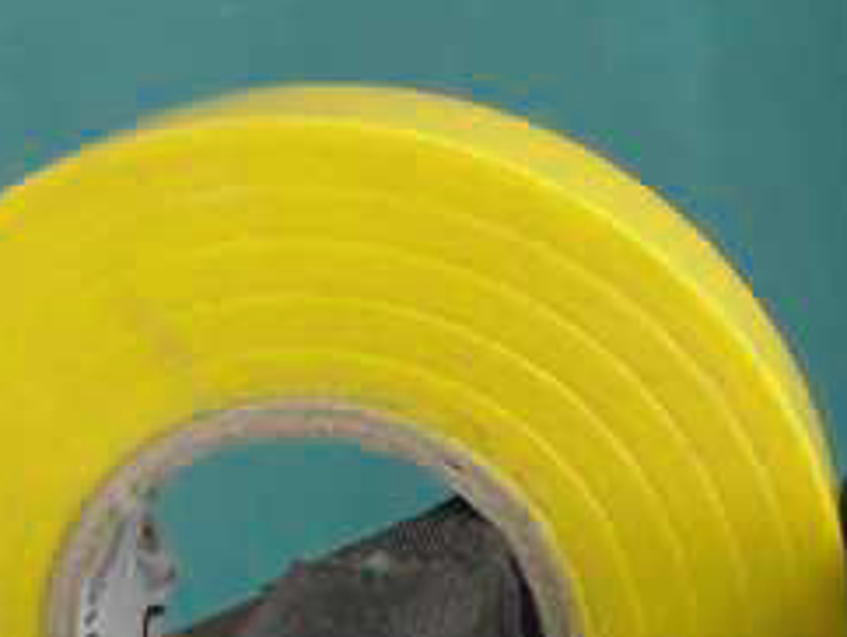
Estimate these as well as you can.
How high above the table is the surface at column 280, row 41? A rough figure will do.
0 mm
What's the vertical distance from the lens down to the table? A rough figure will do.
376 mm
